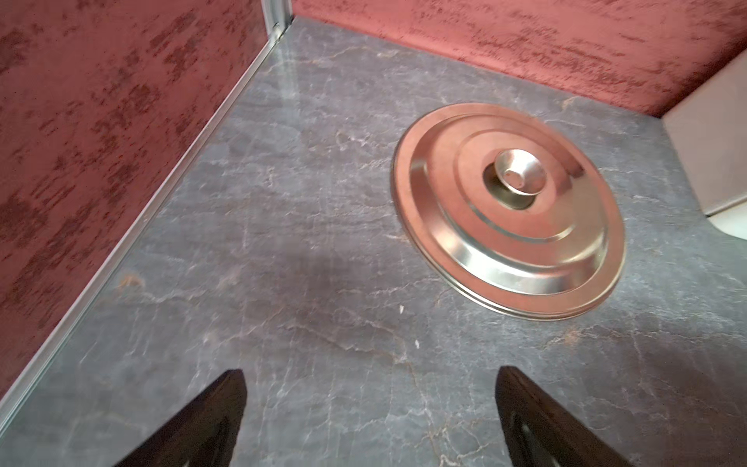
Operator: How far to the side of the end effector does the lid located at (509, 213) lie?
Robot: Right: 14.1 centimeters
Operator: Tell me the along-axis distance from the gripper's tips to the lid located at (509, 213).
Robot: 18.3 centimeters
